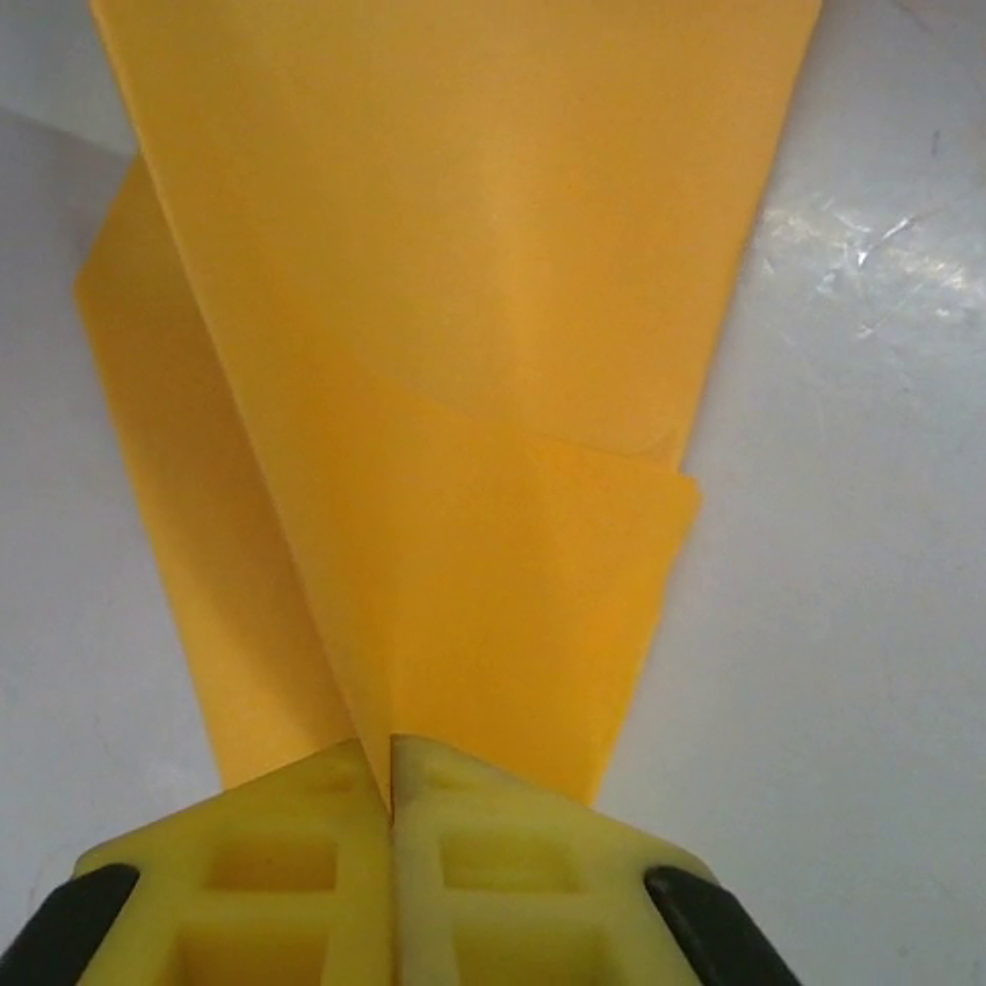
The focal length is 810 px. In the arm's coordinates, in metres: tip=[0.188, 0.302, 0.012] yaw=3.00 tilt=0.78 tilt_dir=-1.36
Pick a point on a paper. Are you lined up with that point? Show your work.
Paper: at (448, 309)
Spot straight below the gripper: (401, 779)
Error right in the picture ~ 0.008 m
Error up in the picture ~ 0.060 m
Picture right, in the arm's axes = (cos(yaw), sin(yaw)) = (cos(3.00), sin(3.00)) = (-0.990, 0.141)
Picture up, in the arm's axes = (-sin(yaw), cos(yaw)) = (-0.141, -0.990)
Move = error right * picture right + error up * picture up = 0.008 * (-0.990, 0.141) + 0.060 * (-0.141, -0.990) = (-0.016, -0.058) m
Goal = tip + move = (0.188, 0.302) + (-0.016, -0.058) = (0.172, 0.244) m
Length of the move = sqrt((-0.016)**2 + (-0.058)**2) = 0.060 m
Lined up (within 0.02 m)? 0.060 >= 0.02, so no
